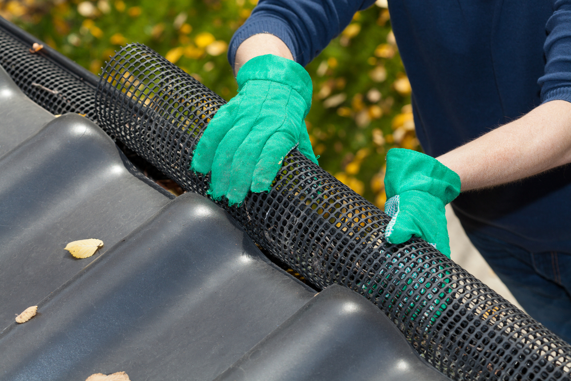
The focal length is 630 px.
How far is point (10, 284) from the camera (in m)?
0.768
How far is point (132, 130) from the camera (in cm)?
87.1
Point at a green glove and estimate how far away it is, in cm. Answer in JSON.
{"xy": [256, 128], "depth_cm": 78.4}
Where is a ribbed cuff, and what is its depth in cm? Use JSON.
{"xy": [261, 28], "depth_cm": 96.9}
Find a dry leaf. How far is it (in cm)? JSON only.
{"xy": [84, 247], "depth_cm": 78.5}
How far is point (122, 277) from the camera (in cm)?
73.2
